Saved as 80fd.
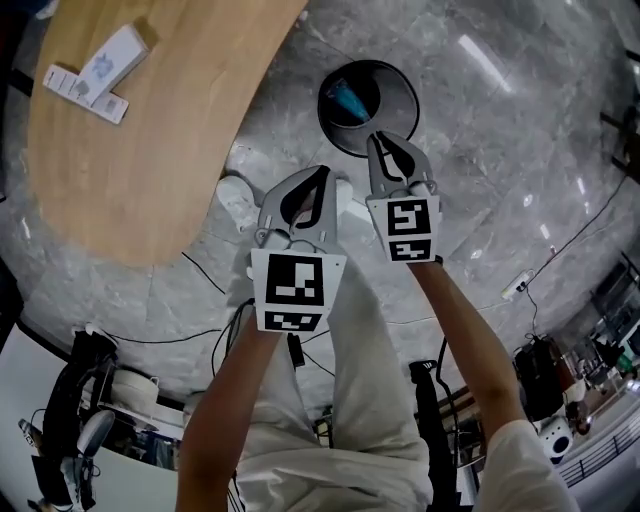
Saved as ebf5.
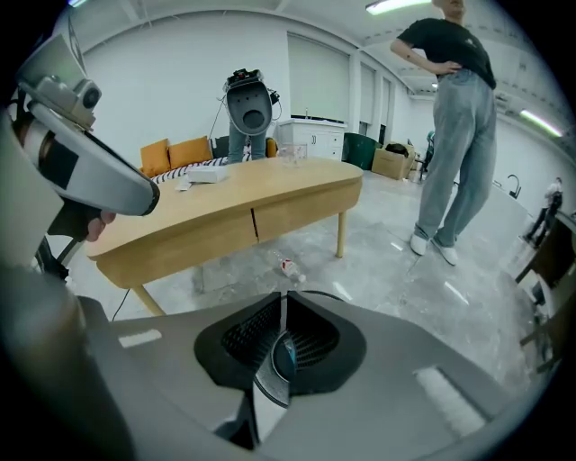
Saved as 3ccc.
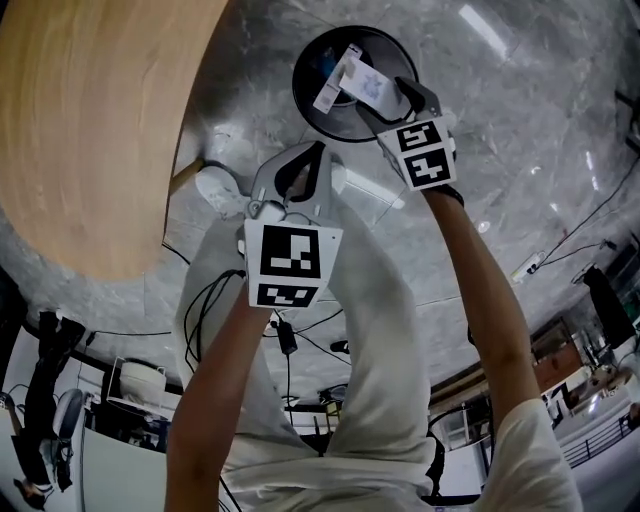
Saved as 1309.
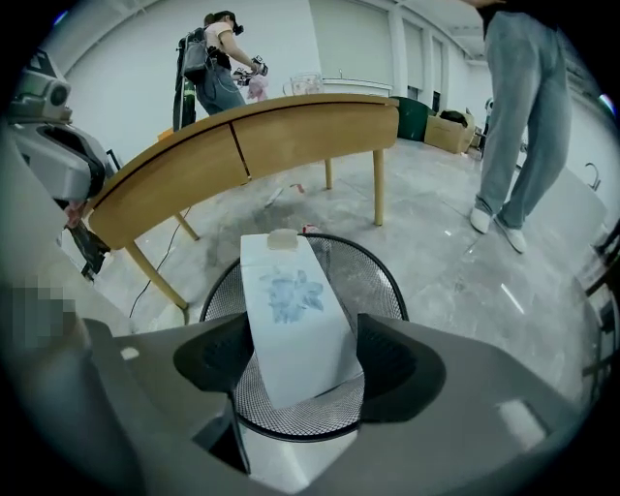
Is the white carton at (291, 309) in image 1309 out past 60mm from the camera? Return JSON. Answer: {"answer": true}
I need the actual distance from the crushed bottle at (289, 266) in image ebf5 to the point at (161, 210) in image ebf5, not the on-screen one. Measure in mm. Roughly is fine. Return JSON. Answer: {"answer_mm": 508}
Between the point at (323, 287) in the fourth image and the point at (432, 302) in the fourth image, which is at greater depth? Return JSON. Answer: {"answer": "point at (432, 302) in the fourth image"}
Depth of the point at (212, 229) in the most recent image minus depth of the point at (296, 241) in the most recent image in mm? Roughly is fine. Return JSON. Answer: {"answer_mm": 627}
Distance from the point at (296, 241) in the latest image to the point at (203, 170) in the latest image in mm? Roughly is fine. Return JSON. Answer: {"answer_mm": 240}
